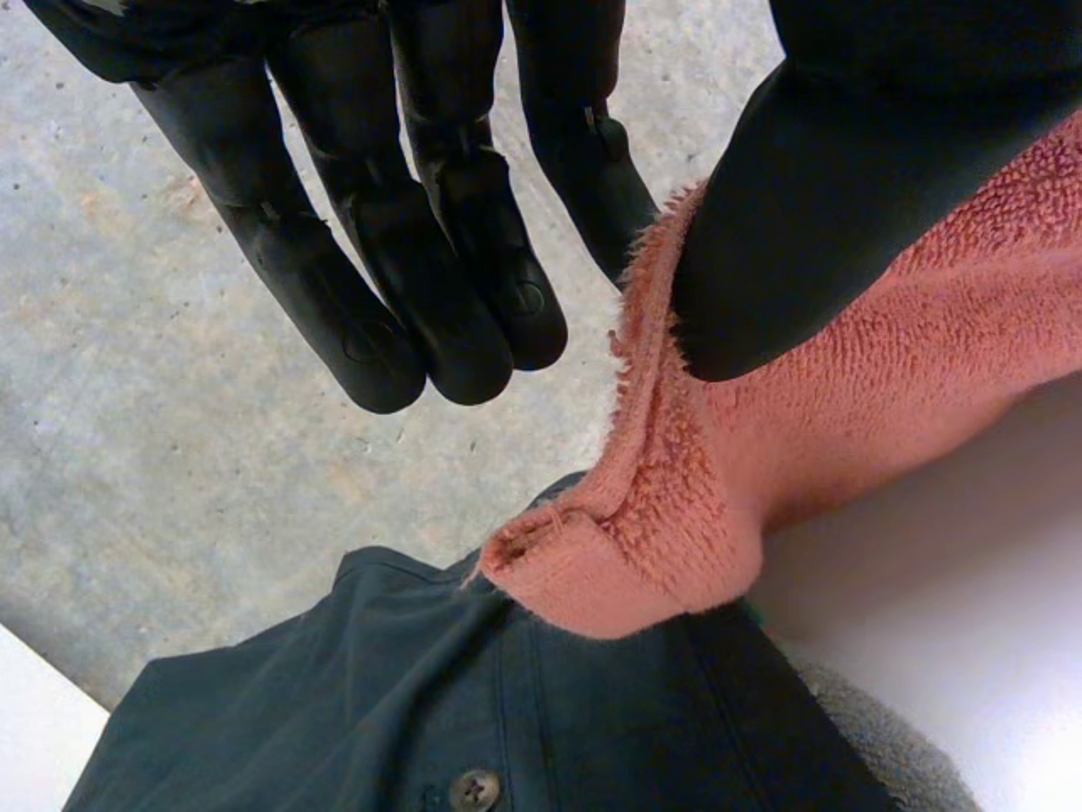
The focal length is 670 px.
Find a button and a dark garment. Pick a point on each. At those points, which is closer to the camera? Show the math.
Button: at (479, 782), depth ≈ 19.7 cm
Dark garment: at (415, 680), depth ≈ 21.9 cm
Comparison: 19.7 < 21.9
Closer to the camera: button
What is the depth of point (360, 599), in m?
0.273
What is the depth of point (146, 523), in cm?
53.7
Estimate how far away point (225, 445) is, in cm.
54.6
